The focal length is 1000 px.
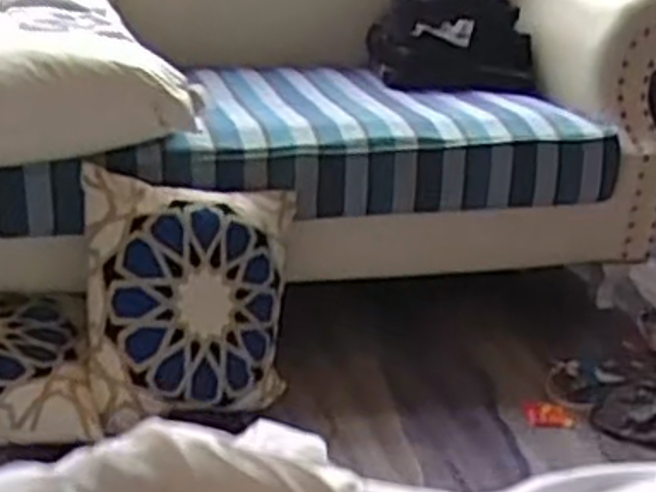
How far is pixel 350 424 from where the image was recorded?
1.575 meters

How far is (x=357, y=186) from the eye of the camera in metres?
1.745

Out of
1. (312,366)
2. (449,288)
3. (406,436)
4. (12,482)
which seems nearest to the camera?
(12,482)

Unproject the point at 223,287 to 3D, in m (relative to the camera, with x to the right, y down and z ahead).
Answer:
(-0.163, 0.064, 1.554)

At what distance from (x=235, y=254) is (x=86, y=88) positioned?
0.350 metres

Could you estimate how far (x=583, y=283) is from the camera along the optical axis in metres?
2.025

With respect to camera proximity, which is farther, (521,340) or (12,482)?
(521,340)

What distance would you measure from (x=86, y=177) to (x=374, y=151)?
0.493 meters

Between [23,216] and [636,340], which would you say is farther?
[636,340]

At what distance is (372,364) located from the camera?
1.801 meters

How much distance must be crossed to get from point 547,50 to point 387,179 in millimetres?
628

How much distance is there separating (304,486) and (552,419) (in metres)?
1.219

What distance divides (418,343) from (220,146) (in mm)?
535

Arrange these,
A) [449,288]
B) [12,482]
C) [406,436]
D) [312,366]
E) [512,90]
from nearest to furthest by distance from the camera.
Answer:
[12,482] < [406,436] < [312,366] < [449,288] < [512,90]

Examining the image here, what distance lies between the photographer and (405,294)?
186.6 centimetres

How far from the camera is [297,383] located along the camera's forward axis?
5.545 feet

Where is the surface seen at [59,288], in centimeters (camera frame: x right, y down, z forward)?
(-46.1, 7.3, 169.2)

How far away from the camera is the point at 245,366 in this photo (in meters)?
1.570

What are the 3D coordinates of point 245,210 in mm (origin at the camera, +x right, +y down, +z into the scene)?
(-134, -58, 1623)

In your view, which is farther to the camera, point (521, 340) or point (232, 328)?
point (521, 340)

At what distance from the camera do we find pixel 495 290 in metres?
1.937

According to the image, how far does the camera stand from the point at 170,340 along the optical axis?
4.908 feet

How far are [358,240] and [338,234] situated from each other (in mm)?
46
